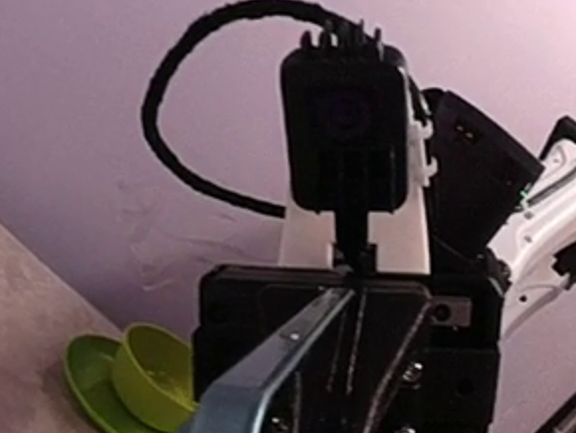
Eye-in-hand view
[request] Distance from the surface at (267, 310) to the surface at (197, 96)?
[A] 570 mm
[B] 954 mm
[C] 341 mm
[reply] [A]
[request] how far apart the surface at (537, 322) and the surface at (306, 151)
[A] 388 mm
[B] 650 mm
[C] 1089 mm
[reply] [B]
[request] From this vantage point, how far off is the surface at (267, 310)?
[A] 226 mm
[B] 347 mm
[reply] [A]
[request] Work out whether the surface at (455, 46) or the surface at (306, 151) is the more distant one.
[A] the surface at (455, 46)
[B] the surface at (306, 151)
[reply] [A]
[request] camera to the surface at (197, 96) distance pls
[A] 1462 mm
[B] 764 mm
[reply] [B]
